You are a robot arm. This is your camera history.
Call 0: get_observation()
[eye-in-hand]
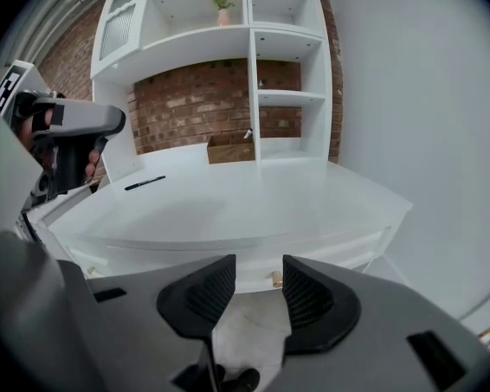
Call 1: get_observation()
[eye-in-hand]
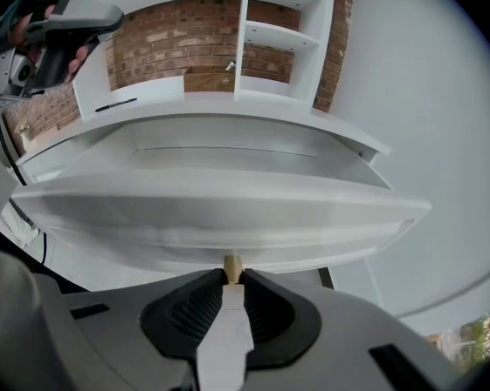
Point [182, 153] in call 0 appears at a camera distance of 65cm.
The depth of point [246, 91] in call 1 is 40cm.
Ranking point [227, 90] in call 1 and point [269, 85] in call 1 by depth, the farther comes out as point [269, 85] in call 1.
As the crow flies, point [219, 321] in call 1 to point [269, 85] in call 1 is 121cm.
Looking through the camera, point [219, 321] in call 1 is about 49cm away.
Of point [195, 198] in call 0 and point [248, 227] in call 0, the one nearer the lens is point [248, 227] in call 0.
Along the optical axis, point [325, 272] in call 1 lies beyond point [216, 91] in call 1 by 28cm.
